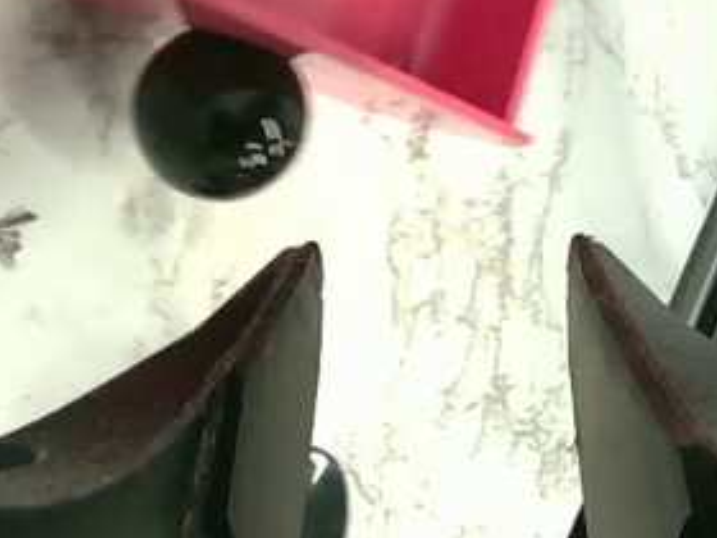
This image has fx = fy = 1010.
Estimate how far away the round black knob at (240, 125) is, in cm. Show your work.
Real size ≈ 2.9 cm
Edge pixels: (136, 91), (298, 145)
Apparent size = √((298 − 136)² + (145 − 91)²) = 171 px
Distance = focal length × real size ÷ apparent size = 1010 × 2.9 ÷ 171 = 17.1 cm
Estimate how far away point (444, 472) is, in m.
0.320
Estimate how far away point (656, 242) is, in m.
0.470
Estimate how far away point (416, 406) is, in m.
0.298
